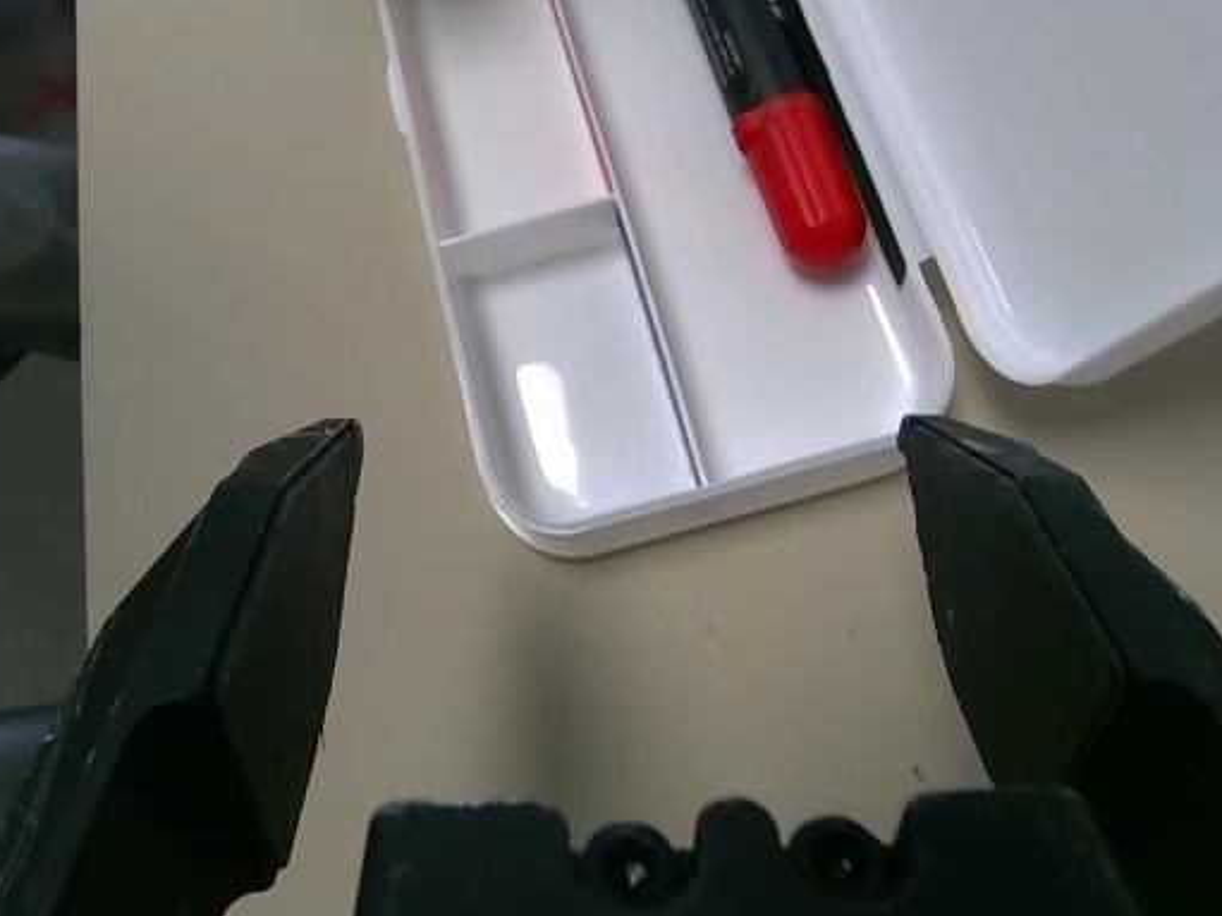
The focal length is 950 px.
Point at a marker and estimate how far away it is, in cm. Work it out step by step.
Position in the image: (783, 130)
Edges: (709, 56), (782, 26)
Apparent size = sqrt((782 - 709)^2 + (56 - 26)^2) = 79 px
Real size: about 1.5 cm
Depth = focal length * real size / apparent size = 950 * 1.5 / 79 = 18.0 cm
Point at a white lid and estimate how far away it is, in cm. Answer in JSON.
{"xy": [1086, 77], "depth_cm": 14.2}
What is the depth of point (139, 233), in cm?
20.9
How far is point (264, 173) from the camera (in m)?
0.210
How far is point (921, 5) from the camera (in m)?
0.172
